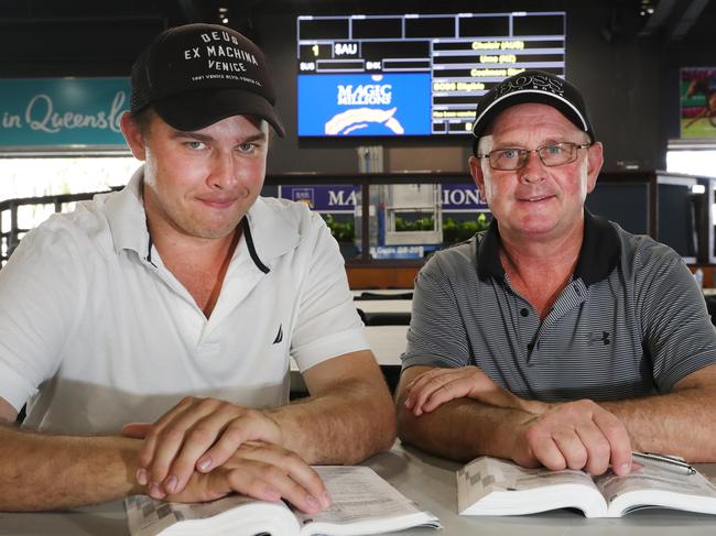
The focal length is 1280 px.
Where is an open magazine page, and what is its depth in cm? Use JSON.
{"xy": [523, 490], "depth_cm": 143.9}
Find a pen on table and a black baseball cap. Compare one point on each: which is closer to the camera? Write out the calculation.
Pen on table: at (663, 462), depth ≈ 155.1 cm
Black baseball cap: at (204, 77), depth ≈ 178.3 cm
Comparison: 155.1 < 178.3
Closer: pen on table
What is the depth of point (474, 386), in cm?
176.2
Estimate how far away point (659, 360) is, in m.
1.910
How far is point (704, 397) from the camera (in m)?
1.774
